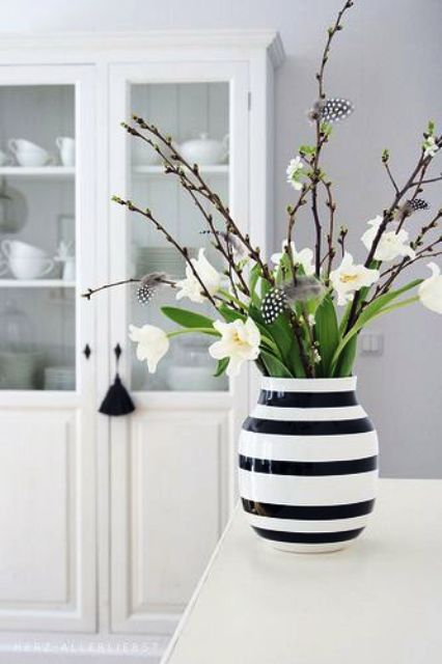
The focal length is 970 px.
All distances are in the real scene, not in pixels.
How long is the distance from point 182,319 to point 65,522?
6.05ft

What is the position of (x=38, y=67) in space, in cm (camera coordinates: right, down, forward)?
(-56, -81, 298)

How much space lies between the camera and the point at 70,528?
3.01 metres

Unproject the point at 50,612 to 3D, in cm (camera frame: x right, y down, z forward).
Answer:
(-53, 87, 302)

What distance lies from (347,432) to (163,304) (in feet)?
6.02

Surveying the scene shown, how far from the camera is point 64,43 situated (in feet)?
9.62

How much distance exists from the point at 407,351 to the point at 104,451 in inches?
42.2

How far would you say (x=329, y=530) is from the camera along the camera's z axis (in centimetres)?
122

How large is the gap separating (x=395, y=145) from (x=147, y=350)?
224 centimetres

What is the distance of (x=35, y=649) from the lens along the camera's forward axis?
3.02 meters

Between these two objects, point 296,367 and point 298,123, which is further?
point 298,123

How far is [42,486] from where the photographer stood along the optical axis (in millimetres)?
3004

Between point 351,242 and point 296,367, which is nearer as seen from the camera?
point 296,367

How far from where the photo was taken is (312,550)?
1.24m

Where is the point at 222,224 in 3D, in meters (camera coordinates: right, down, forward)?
(0.00, -0.33, 3.03)

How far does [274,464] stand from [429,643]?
1.17ft

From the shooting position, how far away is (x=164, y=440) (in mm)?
2963

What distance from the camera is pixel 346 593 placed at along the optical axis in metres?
1.07

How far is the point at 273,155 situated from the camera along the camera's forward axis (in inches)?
128

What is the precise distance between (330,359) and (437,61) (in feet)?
7.43

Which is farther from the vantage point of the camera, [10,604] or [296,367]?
[10,604]
